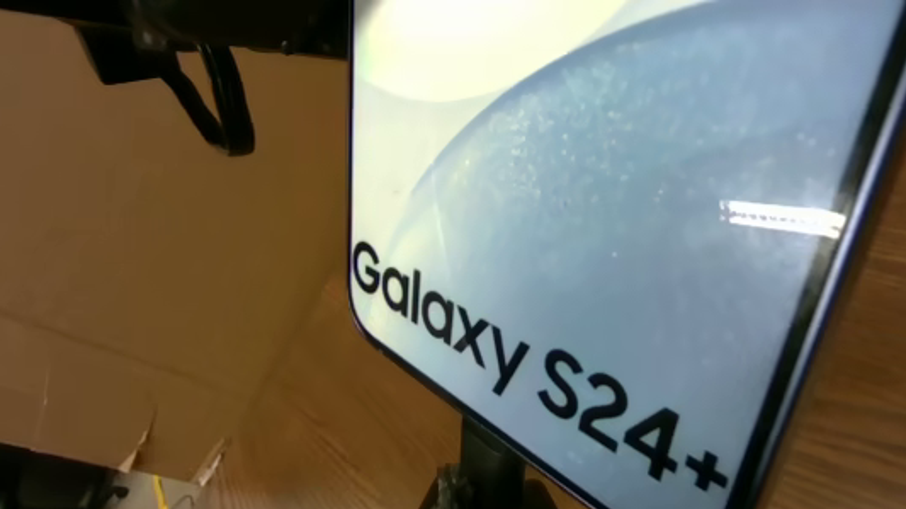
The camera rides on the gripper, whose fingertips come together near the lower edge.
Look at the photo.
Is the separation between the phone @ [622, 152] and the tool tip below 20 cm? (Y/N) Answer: Y
